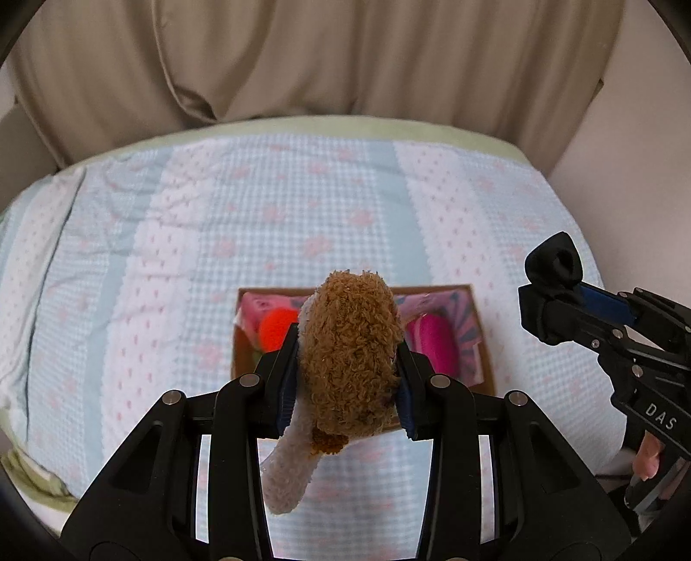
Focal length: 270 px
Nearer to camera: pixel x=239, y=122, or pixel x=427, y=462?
pixel x=427, y=462

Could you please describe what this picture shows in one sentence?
A black gripper holds a fluffy brown and white plush item over an open box on a bed with a pale blue patterned cover, while a second gripper holding something black is visible on the right.

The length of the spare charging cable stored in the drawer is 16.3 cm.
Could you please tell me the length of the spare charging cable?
16.3 cm

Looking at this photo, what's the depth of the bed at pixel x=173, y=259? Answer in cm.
~36.3 centimetres

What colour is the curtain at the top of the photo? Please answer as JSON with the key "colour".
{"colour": "brown"}

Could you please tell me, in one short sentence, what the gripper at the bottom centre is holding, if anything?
It is holding a fluffy brown and white plush item.

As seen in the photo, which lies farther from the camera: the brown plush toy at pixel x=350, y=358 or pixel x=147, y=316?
pixel x=147, y=316

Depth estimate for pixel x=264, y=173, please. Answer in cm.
~49.1 centimetres

